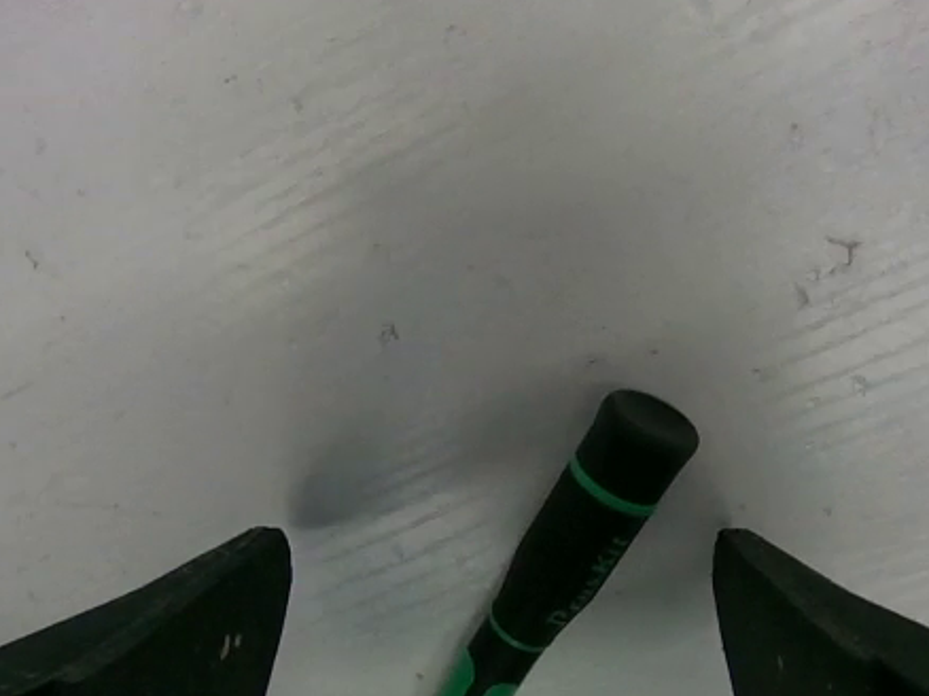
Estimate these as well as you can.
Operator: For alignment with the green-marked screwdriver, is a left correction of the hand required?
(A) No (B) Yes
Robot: (A) No
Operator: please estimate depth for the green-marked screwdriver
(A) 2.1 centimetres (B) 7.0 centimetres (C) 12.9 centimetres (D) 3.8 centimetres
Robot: (C) 12.9 centimetres
